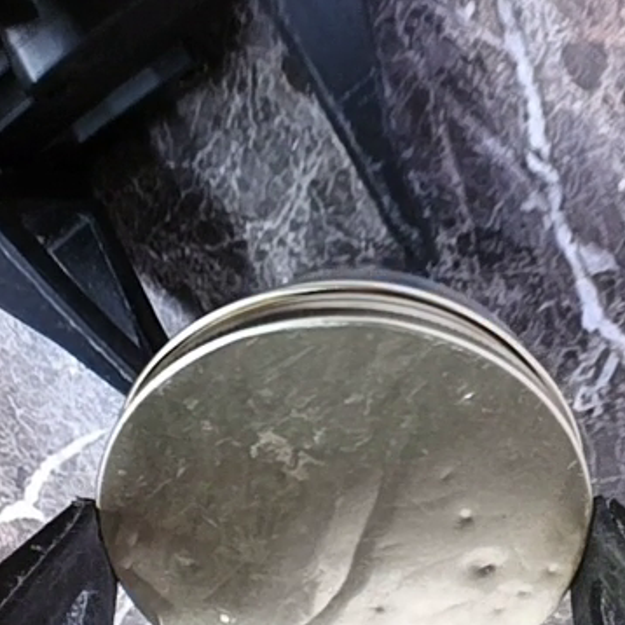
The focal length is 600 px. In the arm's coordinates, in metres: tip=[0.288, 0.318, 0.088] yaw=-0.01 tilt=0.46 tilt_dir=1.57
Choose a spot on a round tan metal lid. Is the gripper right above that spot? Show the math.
Round tan metal lid: at (334, 482)
Spot straight below the gripper: (341, 538)
Gap right in the image ~ 0.000 m
Gap up in the image ~ 0.015 m
Image right, in the arm's axes = (cos(yaw), sin(yaw)) = (cos(-0.01), sin(-0.01)) = (1.000, -0.010)
Image up, in the arm's axes = (-sin(yaw), cos(yaw)) = (0.010, 1.000)
Move = gap right * image right + gap up * image up = 0.000 * (1.000, -0.010) + 0.015 * (0.010, 1.000) = (0.000, 0.015) m
New position = tip + move = (0.288, 0.318) + (0.000, 0.015) = (0.288, 0.333) m
Length of the move = sqrt(0.000**2 + 0.015**2) = 0.015 m
Lined up (within 0.02 m)? 0.015 < 0.02, so yes
